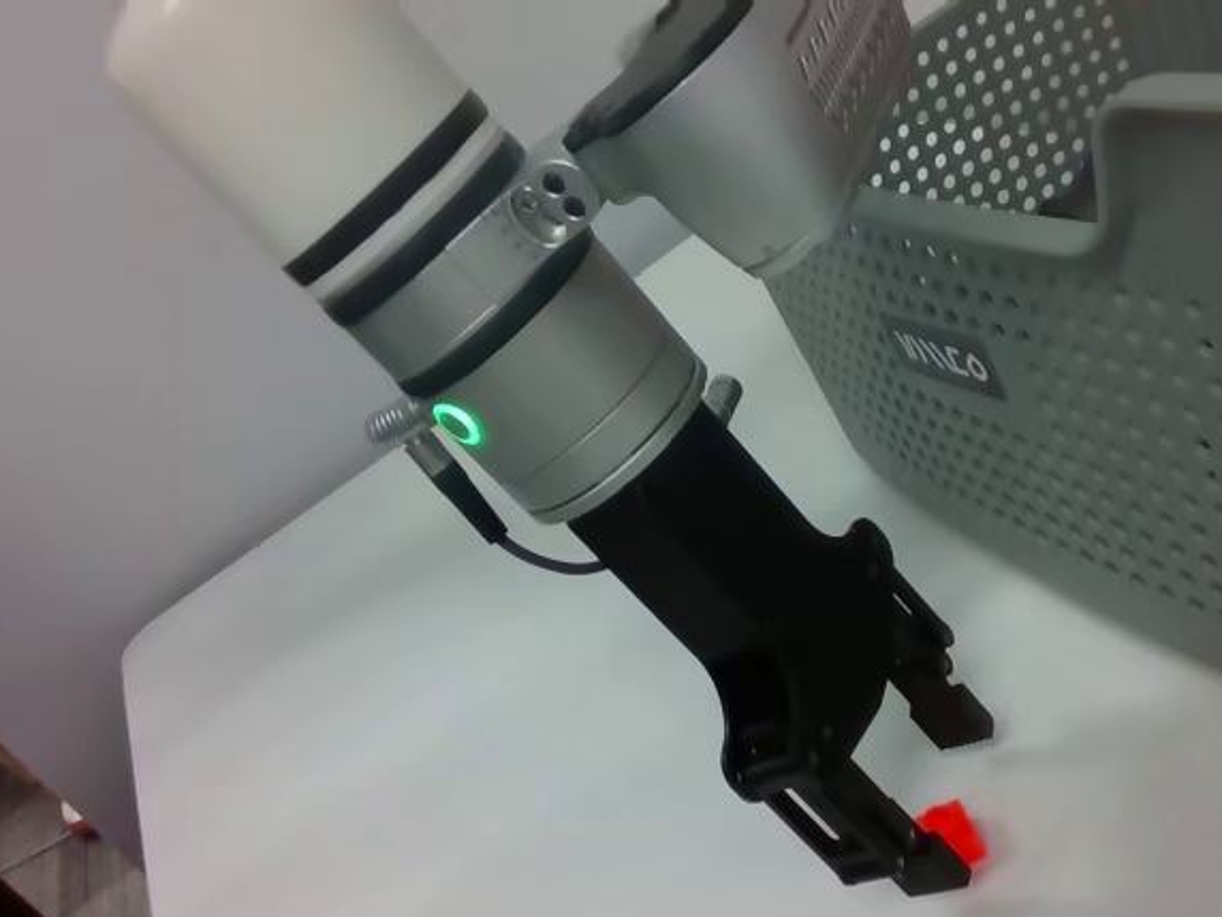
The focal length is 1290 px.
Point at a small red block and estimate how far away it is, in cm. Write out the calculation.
Location: (949, 836)
Opposite edges: (930, 806), (988, 855)
Span in pixels = √((988 - 930)² + (855 - 806)²) = 76 px
Actual span ≈ 2.1 cm
Distance from the camera = focal length × actual span / span in pixels = 1290 × 2.1 / 76 = 35.6 cm
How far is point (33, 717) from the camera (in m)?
0.80
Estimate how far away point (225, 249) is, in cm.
75.1
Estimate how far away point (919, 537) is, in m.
0.50
